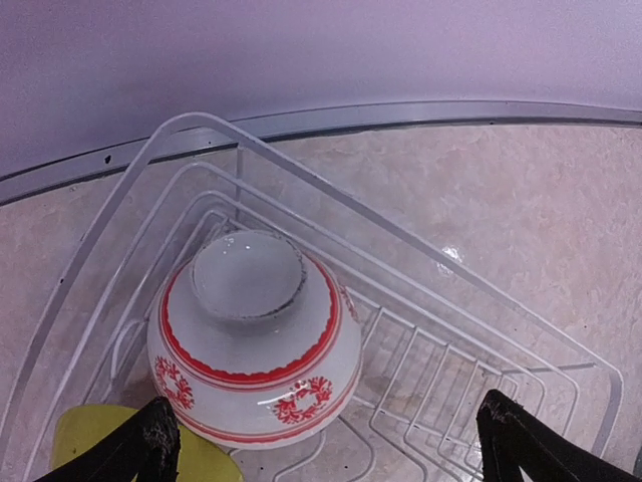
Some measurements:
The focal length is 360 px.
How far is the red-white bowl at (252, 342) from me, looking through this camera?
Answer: about 12.7 cm
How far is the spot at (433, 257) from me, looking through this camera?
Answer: about 27.5 cm
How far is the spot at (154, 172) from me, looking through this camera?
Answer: about 24.7 cm
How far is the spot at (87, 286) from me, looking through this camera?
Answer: about 21.9 cm
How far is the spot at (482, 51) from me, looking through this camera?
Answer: about 24.9 cm
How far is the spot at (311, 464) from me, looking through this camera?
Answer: about 22.3 cm
